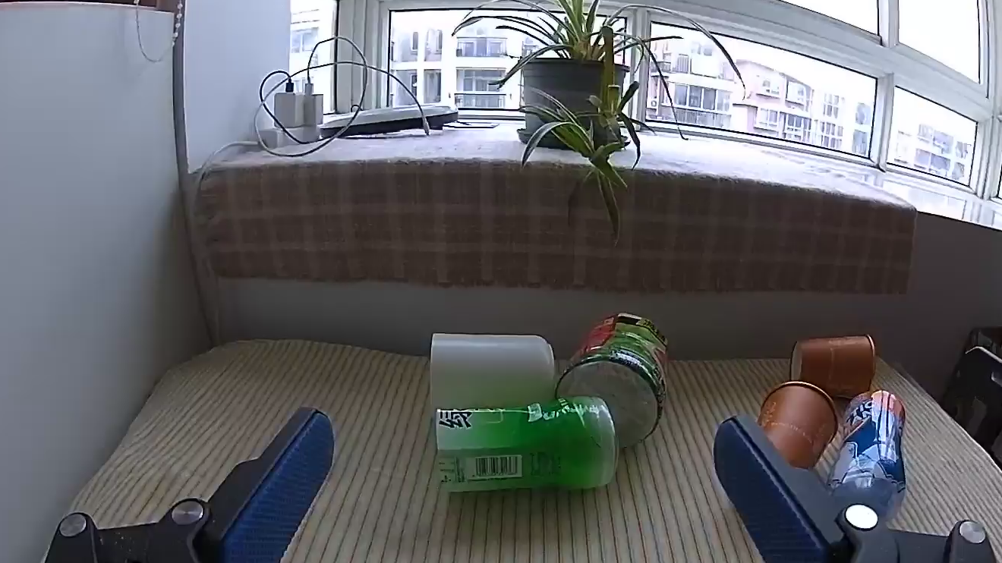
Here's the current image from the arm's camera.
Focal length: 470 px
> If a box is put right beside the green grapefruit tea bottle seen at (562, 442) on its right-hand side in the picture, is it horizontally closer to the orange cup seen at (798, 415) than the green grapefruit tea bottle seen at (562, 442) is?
yes
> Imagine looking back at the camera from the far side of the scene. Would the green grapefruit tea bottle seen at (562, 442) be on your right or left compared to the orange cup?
right
